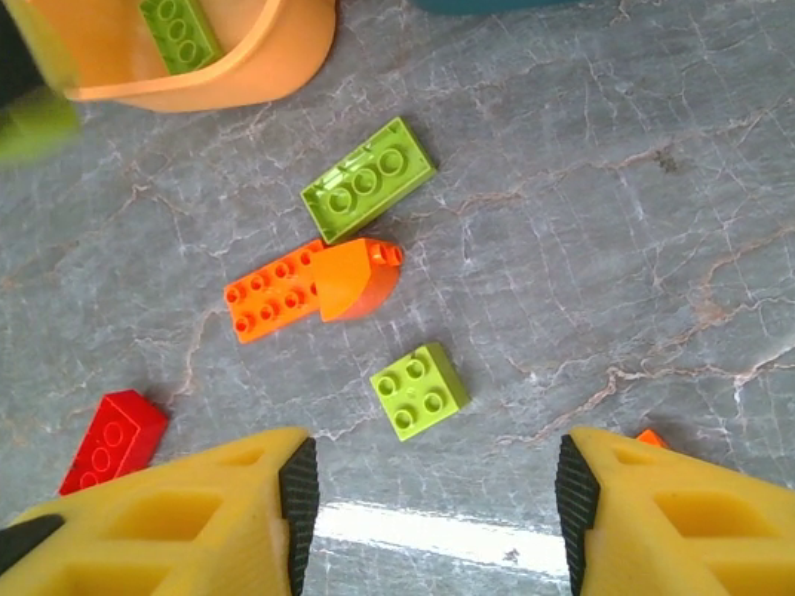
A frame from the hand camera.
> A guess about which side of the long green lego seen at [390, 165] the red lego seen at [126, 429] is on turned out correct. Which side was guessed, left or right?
left
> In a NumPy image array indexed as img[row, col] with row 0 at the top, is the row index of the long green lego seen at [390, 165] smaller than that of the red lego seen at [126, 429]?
yes
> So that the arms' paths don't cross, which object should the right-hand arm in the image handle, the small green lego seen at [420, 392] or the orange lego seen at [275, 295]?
the small green lego
